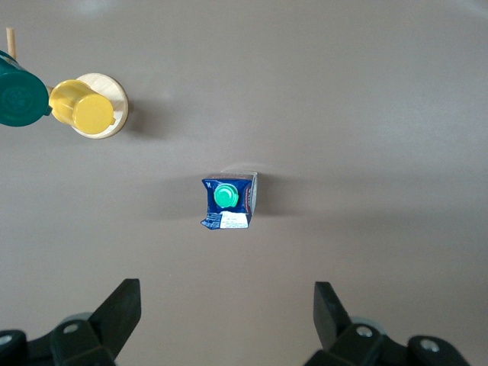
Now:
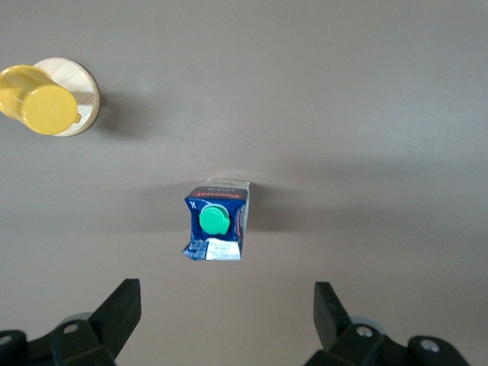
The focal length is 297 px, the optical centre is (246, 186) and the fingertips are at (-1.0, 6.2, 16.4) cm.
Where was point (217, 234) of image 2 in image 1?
[228, 207]
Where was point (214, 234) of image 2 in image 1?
[226, 207]
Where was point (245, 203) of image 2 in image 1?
[251, 184]
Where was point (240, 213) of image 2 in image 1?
[248, 194]
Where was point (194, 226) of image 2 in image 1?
[210, 202]
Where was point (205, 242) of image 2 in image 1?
[219, 214]
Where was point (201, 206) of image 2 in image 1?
[215, 185]
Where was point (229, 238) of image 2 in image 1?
[239, 210]
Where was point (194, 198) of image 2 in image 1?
[209, 179]
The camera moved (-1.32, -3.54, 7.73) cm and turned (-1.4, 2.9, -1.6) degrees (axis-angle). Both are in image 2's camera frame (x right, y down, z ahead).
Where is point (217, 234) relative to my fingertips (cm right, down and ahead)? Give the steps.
In image 1: (228, 207)
Lens distortion: small
With the camera's turn undone = (228, 207) rotated by (1.4, -2.9, 1.6) degrees = (212, 199)
Parallax in y = 199 − 234 = -35 px
Pixels from centre = 199 − 186 = 13 px
Depth = (focal length × move down − pixels from centre × move ahead) ÷ parallax = (297 × (-3.54) − 13 × 7.73) ÷ (-35) = (-1051.38 − 100.49) ÷ (-35) = -1151.87 ÷ (-35) = 32.9 cm
Right of the camera = (x − centre x) × depth ÷ focal length = (217 − 246) × 32.9 ÷ 297 = -3.2 cm
Down from the camera = (y − centre y) × depth ÷ focal length = (234 − 186) × 32.9 ÷ 297 = 5.3 cm
Offset = (right, down, depth) − fingertips = (-3.2, 5.3, 32.9) − (-1.0, 6.2, 16.4) = (-2.2, -0.9, 16.5) cm
Between the fingers? no
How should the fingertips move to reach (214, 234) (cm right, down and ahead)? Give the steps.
In image 1: (226, 207)
Lens distortion: small
With the camera's turn undone = (226, 207) rotated by (1.4, -2.9, 1.6) degrees = (210, 199)
Parallax in y = 199 − 234 = -35 px
Pixels from centre = 199 − 186 = 13 px
Depth = (focal length × move down − pixels from centre × move ahead) ÷ parallax = (297 × (-3.54) − 13 × 7.73) ÷ (-35) = (-1051.38 − 100.49) ÷ (-35) = -1151.87 ÷ (-35) = 32.9 cm
Right of the camera = (x − centre x) × depth ÷ focal length = (214 − 246) × 32.9 ÷ 297 = -3.5 cm
Down from the camera = (y − centre y) × depth ÷ focal length = (234 − 186) × 32.9 ÷ 297 = 5.3 cm
Offset = (right, down, depth) − fingertips = (-3.5, 5.3, 32.9) − (-1.0, 6.2, 16.4) = (-2.5, -0.9, 16.5) cm
Between the fingers? no
